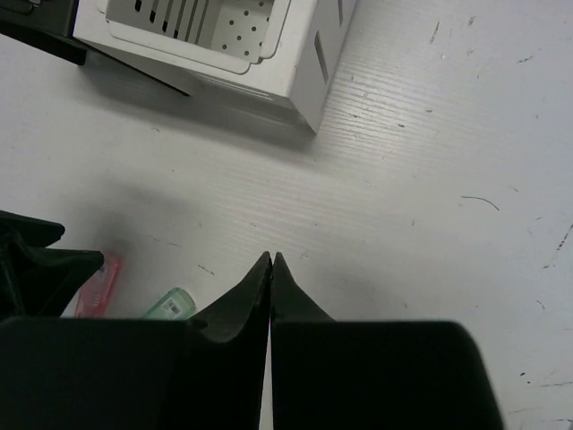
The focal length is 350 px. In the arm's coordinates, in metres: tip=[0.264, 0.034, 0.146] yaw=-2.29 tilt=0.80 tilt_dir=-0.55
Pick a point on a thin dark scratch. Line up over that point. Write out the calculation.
Thin dark scratch: pixel (482, 199)
Going straight down, the gripper lands at: (306, 225)
Error right in the image: about 0.130 m
Error up in the image: about 0.023 m
Image right, in the arm's axes = (cos(yaw), sin(yaw)) = (cos(-2.29), sin(-2.29)) = (-0.659, -0.752)
Image up, in the arm's axes = (-sin(yaw), cos(yaw)) = (0.752, -0.659)
Move = error right * image right + error up * image up = 0.130 * (-0.659, -0.752) + 0.023 * (0.752, -0.659) = (-0.068, -0.113) m
Target = tip + move = (0.264, 0.034) + (-0.068, -0.113) = (0.196, -0.079) m
Length of the move = sqrt((-0.068)^2 + (-0.113)^2) = 0.132 m
Lined up already (within 0.02 m)? 0.132 >= 0.02, so no
